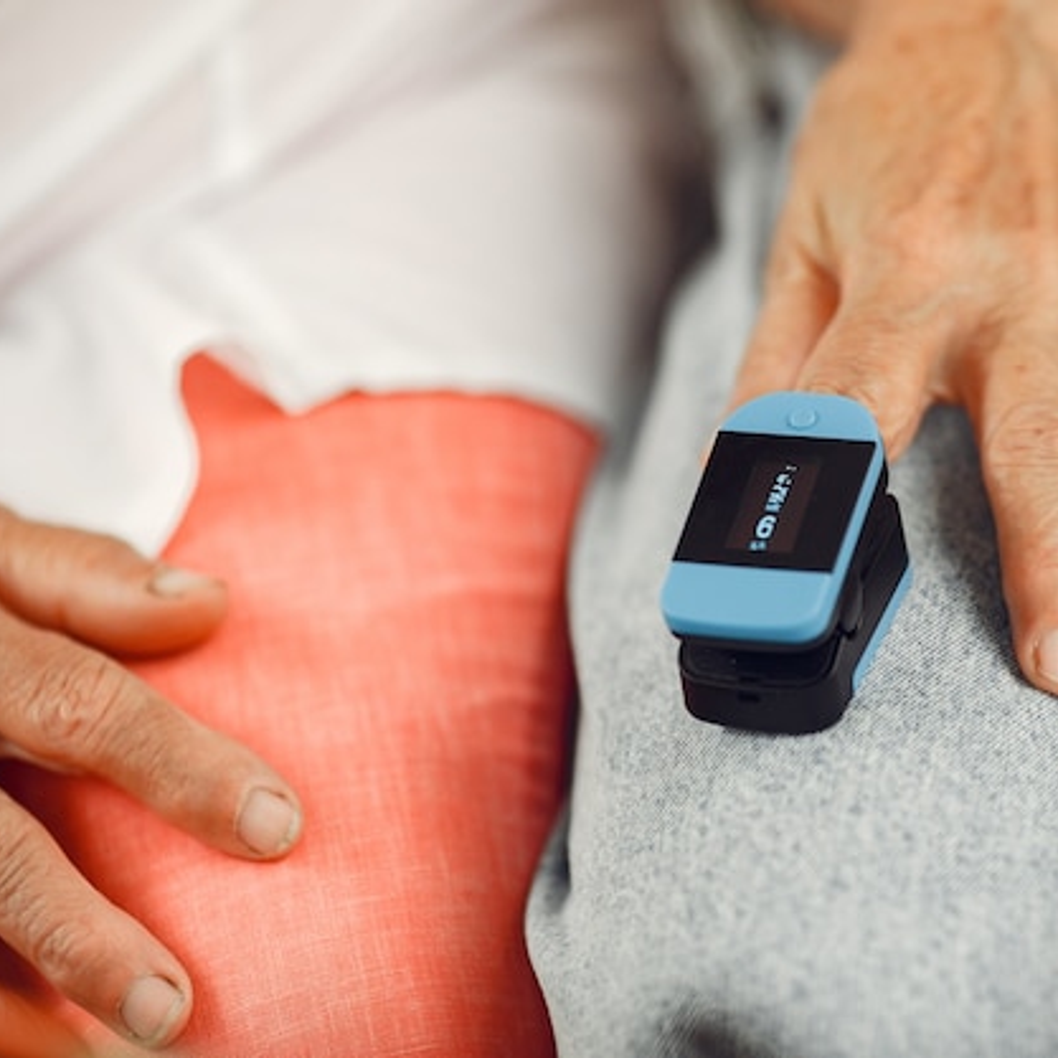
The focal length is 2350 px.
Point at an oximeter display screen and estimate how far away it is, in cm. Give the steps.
Location: (775, 501)
Edge pixels: (681, 536), (871, 457)
Size in the image = √((871 − 681)² + (536 − 457)²) = 206 px
Physical size ≈ 3.5 cm
Depth = focal length × physical size / size in the image = 2350 × 3.5 / 206 = 39.9 cm
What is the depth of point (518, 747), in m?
0.461
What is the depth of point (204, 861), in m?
0.425
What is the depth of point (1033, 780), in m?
0.396
